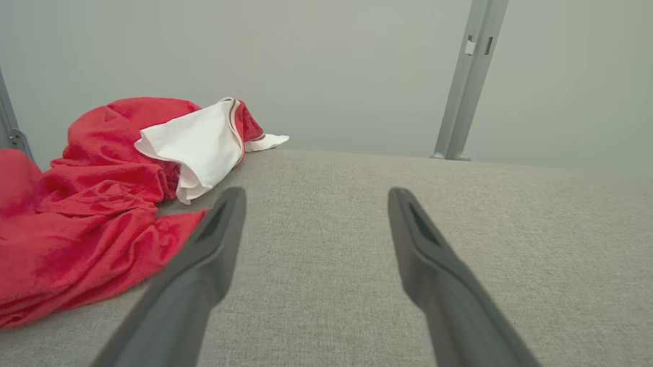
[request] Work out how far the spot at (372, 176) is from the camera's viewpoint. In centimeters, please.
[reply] 42.3 centimeters
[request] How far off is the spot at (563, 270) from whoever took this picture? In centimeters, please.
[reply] 30.2 centimeters
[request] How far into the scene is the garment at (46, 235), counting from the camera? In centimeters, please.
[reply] 21.1 centimeters
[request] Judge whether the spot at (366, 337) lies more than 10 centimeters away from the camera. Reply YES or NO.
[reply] YES
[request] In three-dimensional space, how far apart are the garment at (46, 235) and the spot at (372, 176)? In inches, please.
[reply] 12.5 inches
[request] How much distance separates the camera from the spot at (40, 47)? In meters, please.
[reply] 0.680 meters
